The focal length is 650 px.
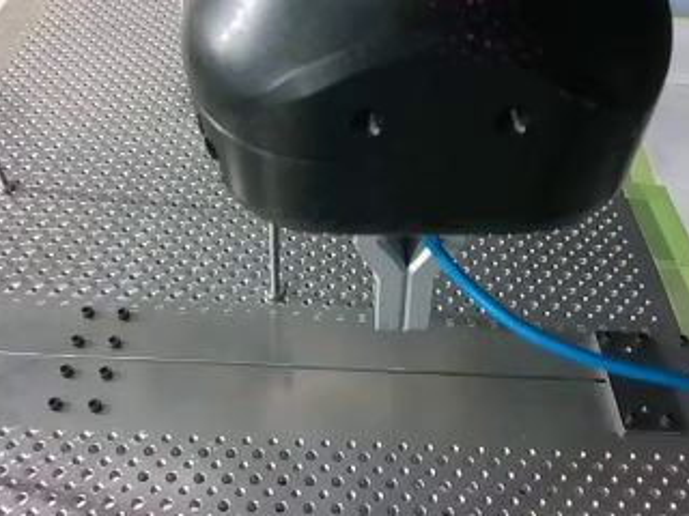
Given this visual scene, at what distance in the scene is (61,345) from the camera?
546mm

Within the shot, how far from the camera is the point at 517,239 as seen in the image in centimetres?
66.6

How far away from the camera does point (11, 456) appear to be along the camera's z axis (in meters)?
0.48

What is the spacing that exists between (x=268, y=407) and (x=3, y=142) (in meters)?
0.44

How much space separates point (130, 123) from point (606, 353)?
55.9 centimetres

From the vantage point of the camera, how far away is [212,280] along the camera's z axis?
604 millimetres

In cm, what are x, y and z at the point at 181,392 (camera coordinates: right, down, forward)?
(-13.0, 10.8, 52.4)

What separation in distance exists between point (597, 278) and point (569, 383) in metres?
0.13

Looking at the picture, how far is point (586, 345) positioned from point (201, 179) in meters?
0.42

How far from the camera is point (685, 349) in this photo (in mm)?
588

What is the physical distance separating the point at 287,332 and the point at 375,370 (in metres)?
0.09

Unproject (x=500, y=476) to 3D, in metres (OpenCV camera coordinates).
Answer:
(0.119, 0.166, 0.493)

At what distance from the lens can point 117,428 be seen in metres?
0.50

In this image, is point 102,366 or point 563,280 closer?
point 102,366

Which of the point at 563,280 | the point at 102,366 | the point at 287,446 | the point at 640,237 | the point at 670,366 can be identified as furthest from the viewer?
the point at 640,237

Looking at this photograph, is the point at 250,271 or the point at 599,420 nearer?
the point at 599,420

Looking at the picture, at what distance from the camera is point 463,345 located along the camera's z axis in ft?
1.88

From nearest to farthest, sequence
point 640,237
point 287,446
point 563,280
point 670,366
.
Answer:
1. point 287,446
2. point 670,366
3. point 563,280
4. point 640,237

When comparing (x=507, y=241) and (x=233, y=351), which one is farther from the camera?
(x=507, y=241)

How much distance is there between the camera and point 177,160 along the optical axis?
28.15 inches

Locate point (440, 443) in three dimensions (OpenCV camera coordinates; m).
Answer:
(0.075, 0.146, 0.507)

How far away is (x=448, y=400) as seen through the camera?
0.53 m

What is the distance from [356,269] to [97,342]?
0.24 metres
